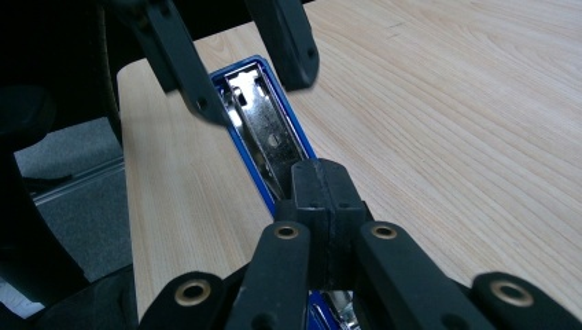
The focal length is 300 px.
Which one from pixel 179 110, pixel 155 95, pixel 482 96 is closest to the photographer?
pixel 482 96

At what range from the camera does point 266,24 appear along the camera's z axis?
10.6cm

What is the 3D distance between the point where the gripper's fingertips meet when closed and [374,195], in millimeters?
86

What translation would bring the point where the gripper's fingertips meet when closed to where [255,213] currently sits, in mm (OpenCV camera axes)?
(-31, 25, 78)

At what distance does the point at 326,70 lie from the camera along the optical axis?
29.7 cm

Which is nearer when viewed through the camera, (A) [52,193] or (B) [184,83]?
(B) [184,83]

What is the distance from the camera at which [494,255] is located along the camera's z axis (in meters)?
0.15

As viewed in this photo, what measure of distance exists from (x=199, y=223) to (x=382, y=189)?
119 mm

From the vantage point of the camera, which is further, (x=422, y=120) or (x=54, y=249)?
(x=54, y=249)

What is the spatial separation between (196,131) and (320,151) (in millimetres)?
113

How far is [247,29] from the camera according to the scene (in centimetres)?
40.2

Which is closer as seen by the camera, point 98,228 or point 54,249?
point 54,249

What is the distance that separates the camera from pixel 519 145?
195mm

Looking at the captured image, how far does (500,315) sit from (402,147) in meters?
0.17

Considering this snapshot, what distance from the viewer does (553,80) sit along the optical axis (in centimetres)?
23.4

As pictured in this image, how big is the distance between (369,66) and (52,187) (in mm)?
1367

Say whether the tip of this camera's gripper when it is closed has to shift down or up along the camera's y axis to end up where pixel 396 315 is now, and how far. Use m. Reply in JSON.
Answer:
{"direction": "down", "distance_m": 0.019}

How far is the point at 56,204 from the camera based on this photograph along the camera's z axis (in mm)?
1124

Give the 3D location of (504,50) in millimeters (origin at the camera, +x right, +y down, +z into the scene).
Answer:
(198, -106, 274)

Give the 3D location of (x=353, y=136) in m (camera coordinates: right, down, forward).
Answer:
(0.048, -0.021, 0.226)

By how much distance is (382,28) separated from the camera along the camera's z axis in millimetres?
344

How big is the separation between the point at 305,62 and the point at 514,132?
0.18m

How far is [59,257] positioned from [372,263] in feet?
1.38

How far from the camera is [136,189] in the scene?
224mm

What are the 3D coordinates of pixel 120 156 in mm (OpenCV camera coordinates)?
(-731, -36, 1275)

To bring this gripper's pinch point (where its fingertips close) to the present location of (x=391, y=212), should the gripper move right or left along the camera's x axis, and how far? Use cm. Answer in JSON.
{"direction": "right", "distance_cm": 5.1}

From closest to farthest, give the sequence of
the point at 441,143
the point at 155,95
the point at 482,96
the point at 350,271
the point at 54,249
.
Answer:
the point at 350,271
the point at 441,143
the point at 482,96
the point at 155,95
the point at 54,249
